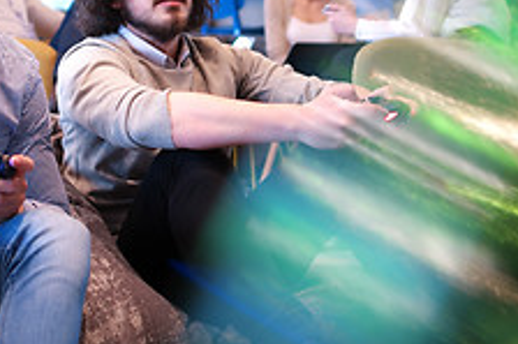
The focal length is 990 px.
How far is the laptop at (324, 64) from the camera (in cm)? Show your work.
Edges: (284, 61), (354, 61)
Real span ≈ 21.7 cm
Span in pixels = 354 − 284 = 70 px
Depth = focal length × real span / span in pixels = 990 × 21.7 / 70 = 306.9 cm
